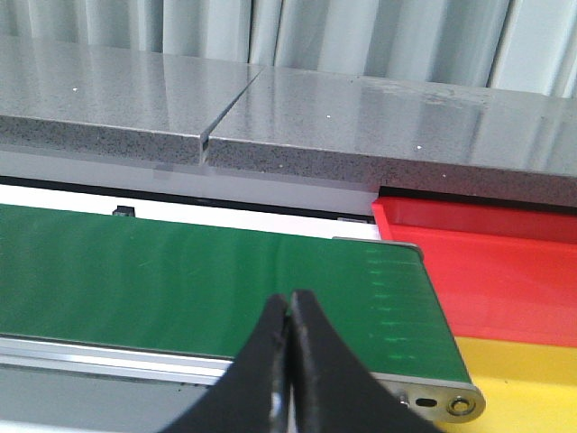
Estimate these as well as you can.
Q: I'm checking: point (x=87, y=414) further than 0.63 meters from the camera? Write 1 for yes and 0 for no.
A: 0
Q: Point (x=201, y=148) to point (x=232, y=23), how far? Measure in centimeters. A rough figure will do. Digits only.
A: 64
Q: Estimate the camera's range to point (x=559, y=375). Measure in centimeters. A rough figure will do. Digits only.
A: 34
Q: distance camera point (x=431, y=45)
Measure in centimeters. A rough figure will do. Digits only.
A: 106
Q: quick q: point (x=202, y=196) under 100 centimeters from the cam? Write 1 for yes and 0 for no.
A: 1
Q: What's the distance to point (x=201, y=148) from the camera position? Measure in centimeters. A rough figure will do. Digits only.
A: 53
